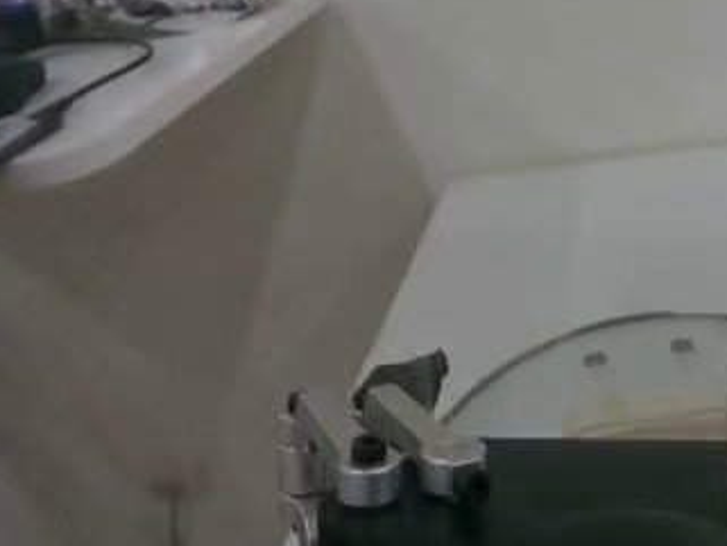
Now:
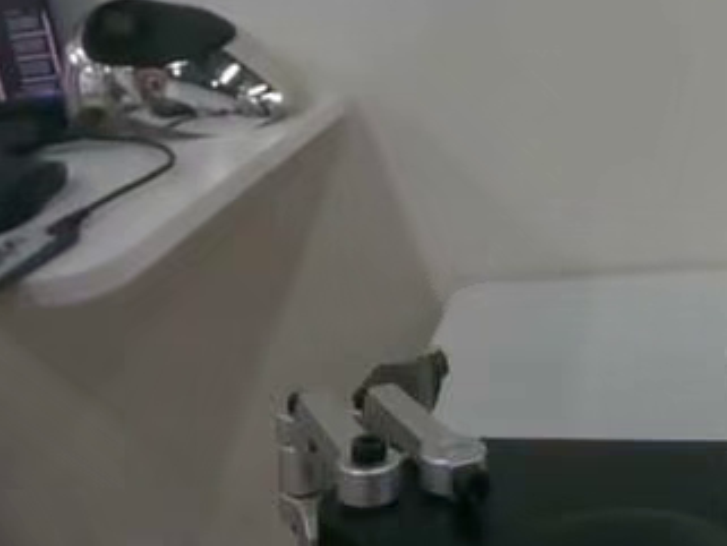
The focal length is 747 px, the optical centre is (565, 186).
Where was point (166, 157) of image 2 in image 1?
[144, 50]
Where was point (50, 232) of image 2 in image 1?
[33, 118]
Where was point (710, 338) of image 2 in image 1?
[699, 209]
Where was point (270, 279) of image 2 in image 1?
[264, 183]
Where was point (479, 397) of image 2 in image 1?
[474, 275]
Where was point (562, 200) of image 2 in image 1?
[548, 85]
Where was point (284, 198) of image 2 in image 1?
[270, 99]
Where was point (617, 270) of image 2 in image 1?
[606, 154]
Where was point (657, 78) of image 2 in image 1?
out of view
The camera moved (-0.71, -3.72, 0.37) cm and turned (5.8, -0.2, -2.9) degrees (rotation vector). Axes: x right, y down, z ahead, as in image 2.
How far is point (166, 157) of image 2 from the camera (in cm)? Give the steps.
In image 1: (144, 50)
Lens distortion: small
Corrected for the turn = (144, 50) rotated by (-5.8, 0.2, 2.9) degrees = (159, 107)
Shift in y = 107 − 157 = -50 px
Pixels from centre = 107 − 186 = -79 px
Depth = (focal length × move down − pixels from centre × move ahead) ÷ shift = (747 × (-3.72) − (-79) × 0.37) ÷ (-50) = (-2778.84 − (-29.23)) ÷ (-50) = -2749.61 ÷ (-50) = 55.0 cm
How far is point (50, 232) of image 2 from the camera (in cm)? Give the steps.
In image 1: (33, 118)
Lens distortion: too large to triangulate
Depth ≈ 41.5 cm
